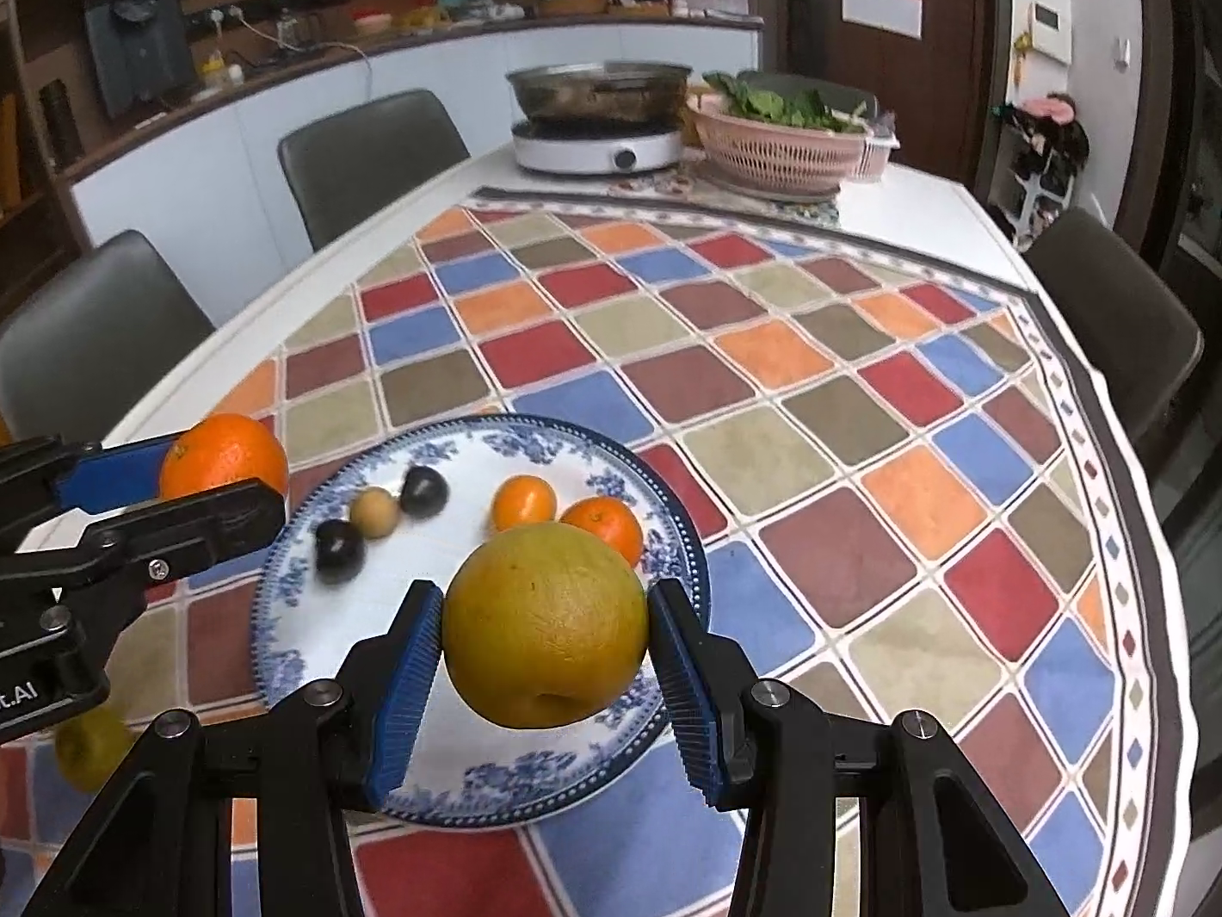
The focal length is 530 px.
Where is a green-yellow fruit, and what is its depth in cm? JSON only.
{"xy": [544, 616], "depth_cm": 10.2}
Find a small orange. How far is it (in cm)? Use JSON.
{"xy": [228, 449], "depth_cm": 12.2}
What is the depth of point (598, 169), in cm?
60.4
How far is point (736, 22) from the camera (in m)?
1.240
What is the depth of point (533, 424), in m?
0.297
